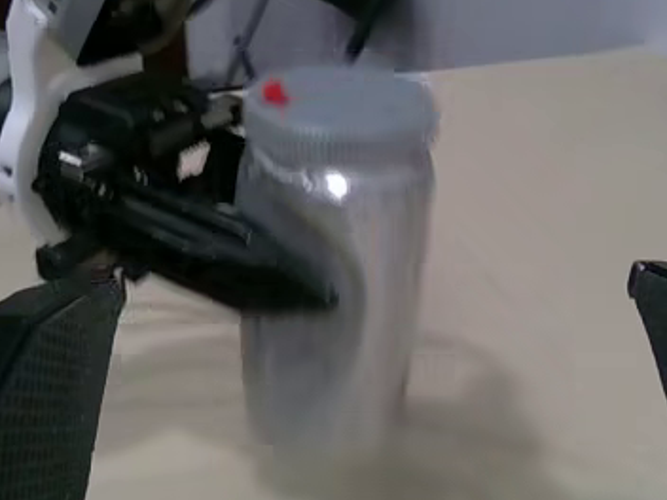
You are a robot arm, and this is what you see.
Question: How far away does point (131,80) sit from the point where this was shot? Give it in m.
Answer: Maybe 0.234 m.

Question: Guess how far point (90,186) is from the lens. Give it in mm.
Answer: Its depth is about 217 mm.

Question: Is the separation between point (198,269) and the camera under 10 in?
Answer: Yes

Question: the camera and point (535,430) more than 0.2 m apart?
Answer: Yes

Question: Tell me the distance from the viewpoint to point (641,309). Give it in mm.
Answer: I'd estimate 101 mm.

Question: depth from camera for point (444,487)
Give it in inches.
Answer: 12.8 in from the camera.

